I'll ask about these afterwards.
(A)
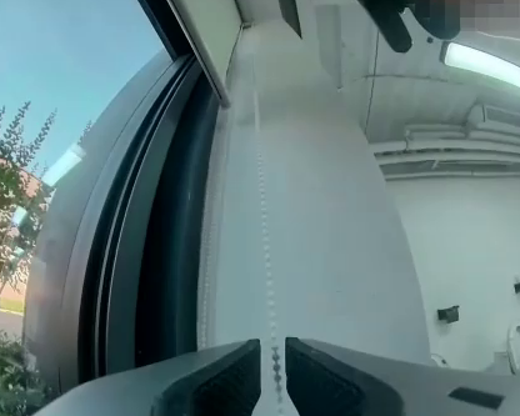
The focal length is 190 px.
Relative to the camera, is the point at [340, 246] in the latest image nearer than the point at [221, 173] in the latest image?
yes
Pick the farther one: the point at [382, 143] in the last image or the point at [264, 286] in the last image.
the point at [382, 143] in the last image
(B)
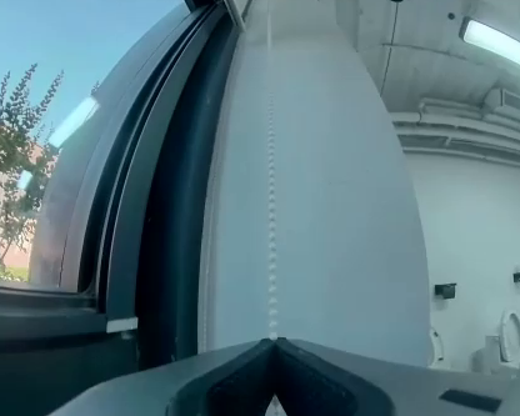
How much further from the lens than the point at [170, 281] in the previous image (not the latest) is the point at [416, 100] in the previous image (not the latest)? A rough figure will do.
47 inches
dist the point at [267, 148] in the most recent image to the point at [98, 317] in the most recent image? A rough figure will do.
9 inches
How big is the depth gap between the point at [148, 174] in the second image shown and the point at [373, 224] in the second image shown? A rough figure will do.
1 inch
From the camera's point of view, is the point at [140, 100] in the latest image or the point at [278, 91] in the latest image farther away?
the point at [278, 91] in the latest image
